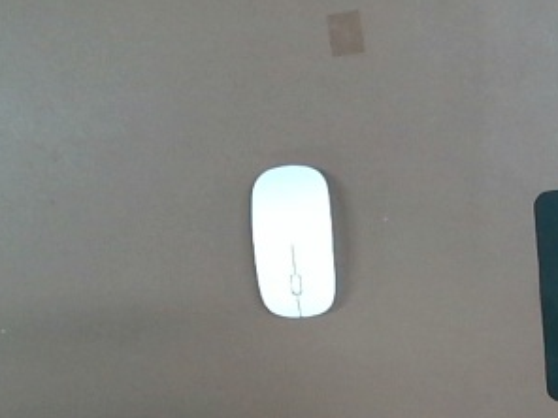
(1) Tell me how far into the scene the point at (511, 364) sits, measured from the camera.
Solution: approximately 533mm
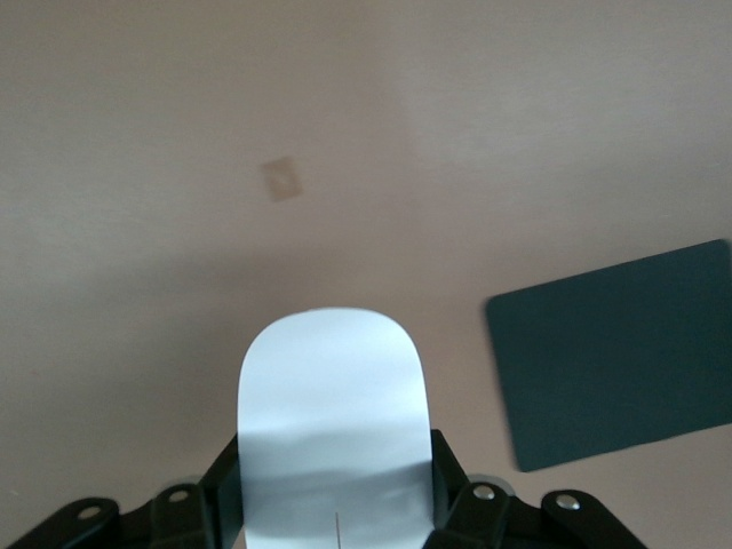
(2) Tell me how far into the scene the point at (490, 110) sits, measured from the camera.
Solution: approximately 320mm
